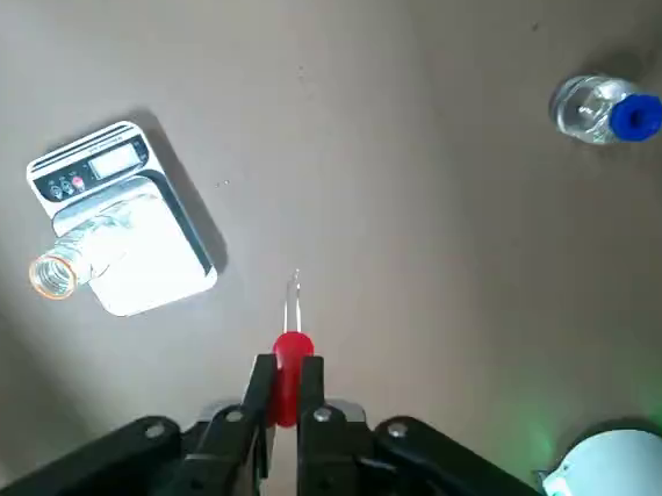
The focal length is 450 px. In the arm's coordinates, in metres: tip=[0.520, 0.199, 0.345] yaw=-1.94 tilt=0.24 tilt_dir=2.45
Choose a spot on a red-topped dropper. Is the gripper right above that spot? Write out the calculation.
Red-topped dropper: at (290, 359)
Spot straight below the gripper: (333, 162)
Offset right in the image ≈ -0.001 m
Offset up in the image ≈ 0.006 m (measured in the arm's xy plane; from this camera angle, the point appears below the landing spot)
Image right, in the arm's axes = (cos(yaw), sin(yaw)) = (cos(-1.94), sin(-1.94)) = (-0.361, -0.933)
Image up, in the arm's axes = (-sin(yaw), cos(yaw)) = (0.933, -0.361)
Move = offset right × image right + offset up × image up = -0.001 × (-0.361, -0.933) + 0.006 × (0.933, -0.361) = (0.006, -0.001) m
Goal = tip + move = (0.520, 0.199) + (0.006, -0.001) = (0.526, 0.198) m
Distance to move = √(0.006² + (-0.001)²) = 0.006 m
Lined up (within 0.02 m)? 0.006 < 0.02, so yes
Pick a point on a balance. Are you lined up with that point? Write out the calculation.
Balance: at (121, 218)
Spot straight below the gripper: (333, 162)
Offset right in the image ≈ -0.222 m
Offset up in the image ≈ -0.053 m
Image right, in the arm's axes = (cos(yaw), sin(yaw)) = (cos(-1.94), sin(-1.94)) = (-0.361, -0.933)
Image up, in the arm's axes = (-sin(yaw), cos(yaw)) = (0.933, -0.361)
Move = offset right × image right + offset up × image up = -0.222 × (-0.361, -0.933) + (-0.053) × (0.933, -0.361) = (0.031, 0.226) m
Goal = tip + move = (0.520, 0.199) + (0.031, 0.226) = (0.551, 0.425) m
Distance to move = √(0.031² + 0.226²) = 0.228 m
Lined up (within 0.02 m)? 0.228 ≥ 0.02, so no
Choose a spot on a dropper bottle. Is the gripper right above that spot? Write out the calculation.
Dropper bottle: at (607, 114)
Spot straight below the gripper: (333, 162)
Offset right in the image ≈ 0.221 m
Offset up in the image ≈ 0.060 m
Image right, in the arm's axes = (cos(yaw), sin(yaw)) = (cos(-1.94), sin(-1.94)) = (-0.361, -0.933)
Image up, in the arm's axes = (-sin(yaw), cos(yaw)) = (0.933, -0.361)
Move = offset right × image right + offset up × image up = 0.221 × (-0.361, -0.933) + 0.060 × (0.933, -0.361) = (-0.024, -0.228) m
Goal = tip + move = (0.520, 0.199) + (-0.024, -0.228) = (0.496, -0.029) m
Distance to move = √((-0.024)² + (-0.228)²) = 0.229 m
Lined up (within 0.02 m)? 0.229 ≥ 0.02, so no
